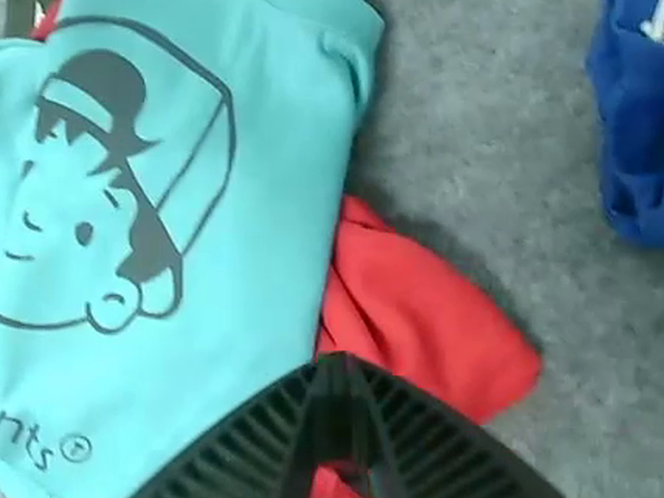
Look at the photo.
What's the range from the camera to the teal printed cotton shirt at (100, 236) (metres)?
Somewhere near 0.28 m.

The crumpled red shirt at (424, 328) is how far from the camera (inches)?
Roughly 10 in from the viewpoint.

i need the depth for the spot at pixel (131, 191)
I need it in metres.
Somewhere near 0.28 m.

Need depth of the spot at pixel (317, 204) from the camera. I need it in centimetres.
The depth is 26 cm.

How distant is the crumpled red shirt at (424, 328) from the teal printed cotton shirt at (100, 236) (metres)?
Straight line: 0.13 m.

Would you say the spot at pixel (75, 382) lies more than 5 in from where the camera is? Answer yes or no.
Yes

